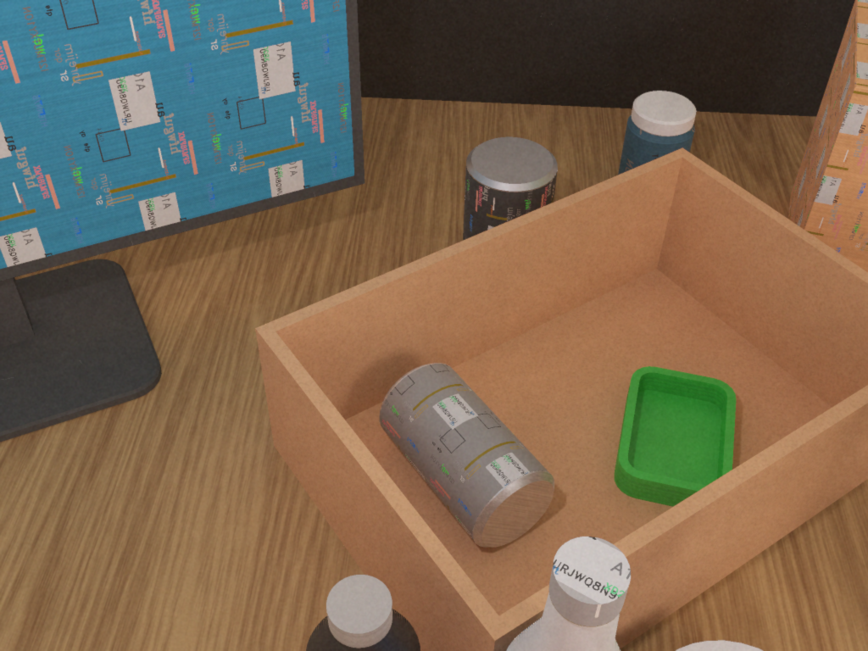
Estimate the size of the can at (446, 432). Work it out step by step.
Physical span ≈ 13.3 cm
Endpoints: (399, 378), (530, 528)
Span in the image = √((530 - 399)² + (528 - 378)²) = 199 px
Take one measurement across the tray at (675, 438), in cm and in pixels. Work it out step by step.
Physical span ≈ 7.8 cm
Endpoints: (621, 429), (732, 448)
Span in the image = √((732 - 621)² + (448 - 429)²) = 113 px
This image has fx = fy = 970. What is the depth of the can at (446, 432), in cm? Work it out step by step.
Distance from the camera = focal length × physical span / span in the image = 970 × 13.3 / 199 = 64.8 cm
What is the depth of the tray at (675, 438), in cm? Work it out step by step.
Distance from the camera = focal length × physical span / span in the image = 970 × 7.8 / 113 = 67.0 cm
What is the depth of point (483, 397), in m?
0.744
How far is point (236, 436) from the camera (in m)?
0.718
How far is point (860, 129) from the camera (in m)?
0.713
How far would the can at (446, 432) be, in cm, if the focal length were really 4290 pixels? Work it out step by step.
Distance from the camera = focal length × physical span / span in the image = 4290 × 13.3 / 199 = 286.7 cm
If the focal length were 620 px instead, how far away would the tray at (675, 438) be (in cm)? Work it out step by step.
Distance from the camera = focal length × physical span / span in the image = 620 × 7.8 / 113 = 42.8 cm
